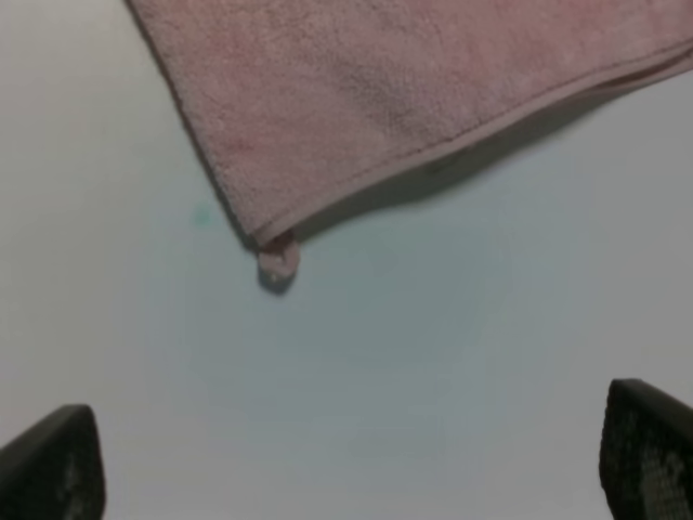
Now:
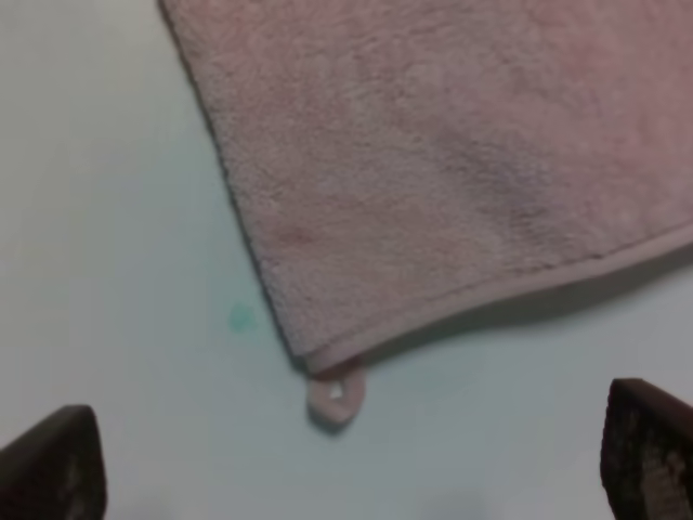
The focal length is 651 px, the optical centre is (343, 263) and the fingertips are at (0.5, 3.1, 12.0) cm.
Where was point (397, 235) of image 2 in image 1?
[312, 140]
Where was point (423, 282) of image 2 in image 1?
[333, 171]
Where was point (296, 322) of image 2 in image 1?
[246, 207]
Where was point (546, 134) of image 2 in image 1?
[407, 57]
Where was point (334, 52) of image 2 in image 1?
[251, 8]
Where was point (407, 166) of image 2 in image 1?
[313, 89]
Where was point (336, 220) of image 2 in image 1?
[266, 132]
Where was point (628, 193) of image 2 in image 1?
[464, 93]
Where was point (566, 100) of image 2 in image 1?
[418, 32]
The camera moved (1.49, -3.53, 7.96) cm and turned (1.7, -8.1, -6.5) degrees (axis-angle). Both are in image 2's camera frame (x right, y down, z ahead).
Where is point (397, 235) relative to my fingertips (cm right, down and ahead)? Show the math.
Same point in image 1: (312, 140)
Lens distortion: small
Without the rotation = (312, 140) rotated by (-1.7, 8.1, 6.5) degrees = (417, 162)
Disparity in y = 162 − 235 = -73 px
Pixels from centre = 162 − 263 = -101 px
Depth = (focal length × move down − pixels from centre × move ahead) / disparity = (651 × (-3.53) − (-101) × 7.96) / (-73) = (-2298.03 − (-803.96)) / (-73) = -1494.07 / (-73) = 20.5 cm
Right of the camera = (x − centre x) × depth / focal length = (397 − 343) × 20.5 / 651 = 1.7 cm
Down from the camera = (y − centre y) × depth / focal length = (235 − 263) × 20.5 / 651 = -0.9 cm
From the fingertips = (right, down, depth) − fingertips = (1.7, -0.9, 20.5) − (0.5, 3.1, 12.0) = (1.2, -4.0, 8.5) cm
Between the fingers? no
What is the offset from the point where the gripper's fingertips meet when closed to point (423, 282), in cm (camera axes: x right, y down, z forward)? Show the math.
Same point in image 1: (333, 171)
Lens distortion: small
Without the rotation = (333, 171) rotated by (-1.7, 8.1, 6.5) degrees = (435, 195)
Disparity in y = 195 − 282 = -87 px
Pixels from centre = 195 − 263 = -68 px
Depth = (focal length × move down − pixels from centre × move ahead) / disparity = (651 × (-3.53) − (-68) × 7.96) / (-87) = (-2298.03 − (-541.28)) / (-87) = -1756.75 / (-87) = 20.2 cm
Right of the camera = (x − centre x) × depth / focal length = (423 − 343) × 20.2 / 651 = 2.5 cm
Down from the camera = (y − centre y) × depth / focal length = (282 − 263) × 20.2 / 651 = 0.6 cm
From the fingertips = (right, down, depth) − fingertips = (2.5, 0.6, 20.2) − (0.5, 3.1, 12.0) = (2.0, -2.5, 8.2) cm
Between the fingers? no
